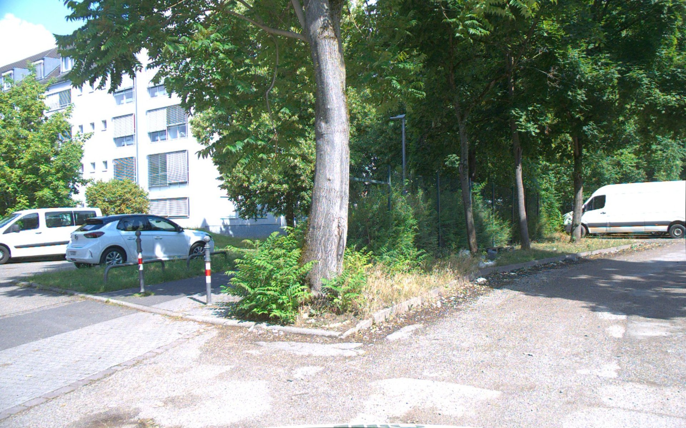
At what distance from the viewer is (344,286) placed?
758 centimetres

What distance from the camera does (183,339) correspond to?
7024 mm

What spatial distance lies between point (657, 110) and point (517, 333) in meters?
14.7

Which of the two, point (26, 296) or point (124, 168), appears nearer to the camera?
point (26, 296)

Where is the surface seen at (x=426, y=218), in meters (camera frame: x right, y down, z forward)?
(1.71, 0.17, 12.68)

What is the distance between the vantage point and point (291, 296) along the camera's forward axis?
301 inches

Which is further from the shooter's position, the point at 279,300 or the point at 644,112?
the point at 644,112

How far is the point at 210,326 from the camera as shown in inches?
303

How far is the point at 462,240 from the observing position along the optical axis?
1557 cm

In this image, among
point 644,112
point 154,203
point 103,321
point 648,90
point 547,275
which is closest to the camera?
point 103,321

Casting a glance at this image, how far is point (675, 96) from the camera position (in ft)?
60.7

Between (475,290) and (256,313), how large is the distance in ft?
14.7

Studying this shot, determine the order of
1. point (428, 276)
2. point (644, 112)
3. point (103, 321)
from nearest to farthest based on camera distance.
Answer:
point (103, 321), point (428, 276), point (644, 112)

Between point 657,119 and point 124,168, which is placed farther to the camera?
point 124,168

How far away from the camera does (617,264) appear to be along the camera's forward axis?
14.7 meters

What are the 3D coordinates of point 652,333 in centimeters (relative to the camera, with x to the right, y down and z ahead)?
(358, 138, 680)

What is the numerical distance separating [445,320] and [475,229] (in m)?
9.36

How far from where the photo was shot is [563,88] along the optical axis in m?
16.1

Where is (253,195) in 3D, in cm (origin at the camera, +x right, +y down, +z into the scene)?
(-398, -59, 2409)

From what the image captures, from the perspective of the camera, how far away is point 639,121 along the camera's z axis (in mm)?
21806

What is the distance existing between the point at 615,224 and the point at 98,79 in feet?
85.5

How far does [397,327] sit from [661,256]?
41.5ft

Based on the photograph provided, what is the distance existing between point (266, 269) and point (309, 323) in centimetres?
128
